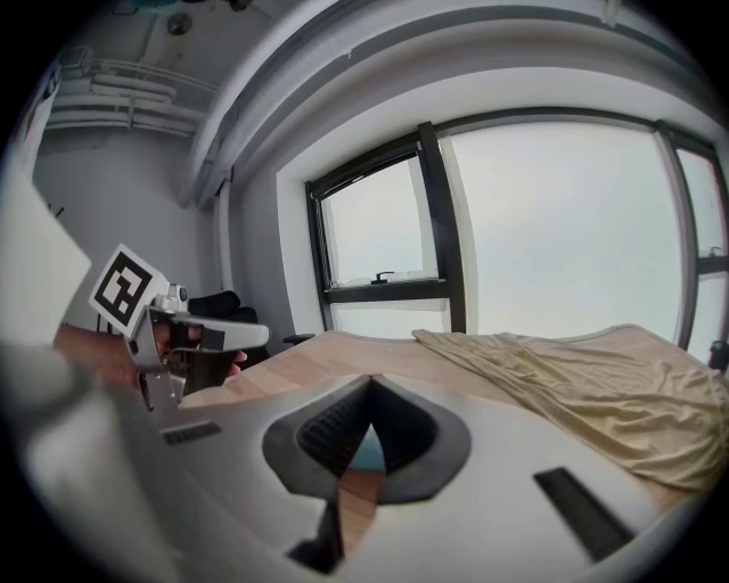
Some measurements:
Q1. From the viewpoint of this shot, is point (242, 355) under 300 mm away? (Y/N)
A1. Y.

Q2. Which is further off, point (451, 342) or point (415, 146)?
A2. Point (415, 146).

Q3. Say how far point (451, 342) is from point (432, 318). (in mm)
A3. ~420 mm.

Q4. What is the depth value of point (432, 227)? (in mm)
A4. ~823 mm.

